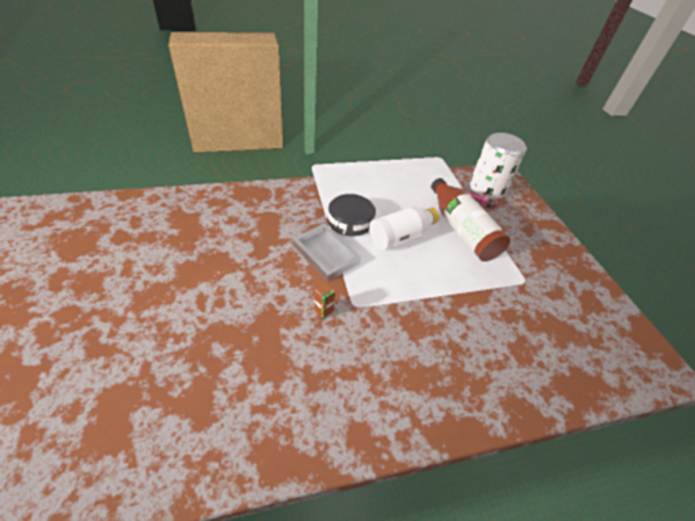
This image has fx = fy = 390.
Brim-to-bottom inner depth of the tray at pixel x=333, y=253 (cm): 1.0 cm
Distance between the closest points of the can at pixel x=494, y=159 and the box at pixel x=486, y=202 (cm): 1.7 cm
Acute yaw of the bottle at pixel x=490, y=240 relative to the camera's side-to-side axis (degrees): 68 degrees
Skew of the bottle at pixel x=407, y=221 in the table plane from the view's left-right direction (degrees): 30 degrees
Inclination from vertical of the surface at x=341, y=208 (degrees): 89 degrees
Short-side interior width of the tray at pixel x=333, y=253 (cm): 5.3 cm
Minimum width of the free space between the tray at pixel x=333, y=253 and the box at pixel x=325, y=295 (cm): 4.2 cm
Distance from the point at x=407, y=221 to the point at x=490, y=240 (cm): 13.5 cm
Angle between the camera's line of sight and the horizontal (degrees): 47 degrees
